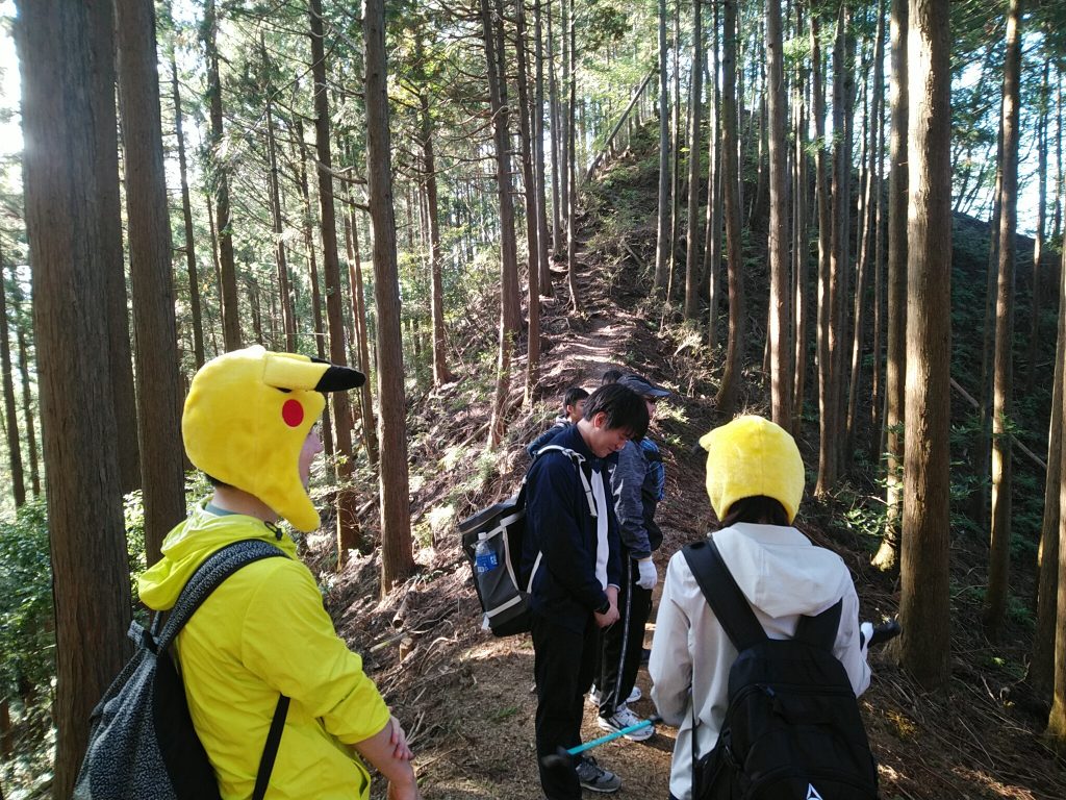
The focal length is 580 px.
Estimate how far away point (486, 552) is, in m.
3.020
